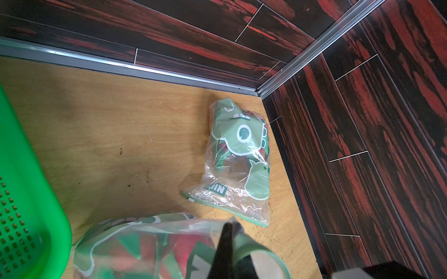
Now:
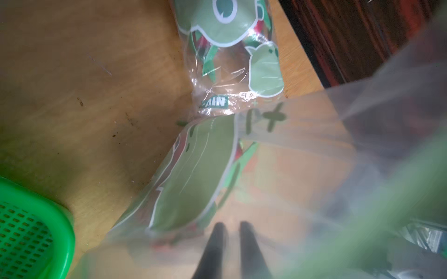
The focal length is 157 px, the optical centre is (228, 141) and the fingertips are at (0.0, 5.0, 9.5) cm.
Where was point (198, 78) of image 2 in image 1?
[211, 167]
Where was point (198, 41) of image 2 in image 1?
[220, 145]
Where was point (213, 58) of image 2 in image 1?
[226, 159]
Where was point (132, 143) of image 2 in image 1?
[139, 197]
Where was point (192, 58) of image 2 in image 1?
[213, 153]
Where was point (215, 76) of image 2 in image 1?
[223, 170]
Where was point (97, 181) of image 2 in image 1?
[92, 220]
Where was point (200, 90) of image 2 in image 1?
[208, 175]
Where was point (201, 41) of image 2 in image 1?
[223, 147]
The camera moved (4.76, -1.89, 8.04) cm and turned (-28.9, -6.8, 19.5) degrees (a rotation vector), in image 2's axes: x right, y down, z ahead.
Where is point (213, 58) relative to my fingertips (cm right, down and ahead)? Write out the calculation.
In image 1: (226, 159)
Lens distortion: small
With the camera's turn undone = (226, 159) rotated by (28.9, 6.8, -19.5) degrees = (238, 74)
Parallax in x = 238 - 213 = 25 px
Pixels from centre = 238 - 228 = 10 px
Depth = (focal length × move right - pixels from centre × move ahead) / parallax = (157 × 4.76 - 10 × 8.04) / 25 = (747.32 - 80.4) / 25 = 666.92 / 25 = 26.7 cm
Right of the camera ≈ -2.6 cm
Down from the camera ≈ -13.2 cm
From the fingertips = (right, down, depth) - fingertips = (-2.6, -13.2, 26.7) - (0.0, 5.0, 9.5) = (-2.6, -18.2, 17.2) cm
Would the fingertips close on that exact spot? no
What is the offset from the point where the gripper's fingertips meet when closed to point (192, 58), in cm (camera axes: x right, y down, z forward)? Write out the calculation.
In image 1: (213, 153)
Lens distortion: small
With the camera's turn undone = (213, 153) rotated by (28.9, 6.8, -19.5) degrees = (222, 73)
Parallax in x = 222 - 192 = 30 px
Pixels from centre = 222 - 228 = -6 px
Depth = (focal length × move right - pixels from centre × move ahead) / parallax = (157 × 4.76 - (-6) × 8.04) / 30 = (747.32 - (-48.24)) / 30 = 795.56 / 30 = 26.5 cm
Right of the camera ≈ -6.1 cm
Down from the camera ≈ -13.2 cm
From the fingertips = (right, down, depth) - fingertips = (-6.1, -13.2, 26.5) - (0.0, 5.0, 9.5) = (-6.1, -18.2, 17.0) cm
Would the fingertips close on that exact spot? no
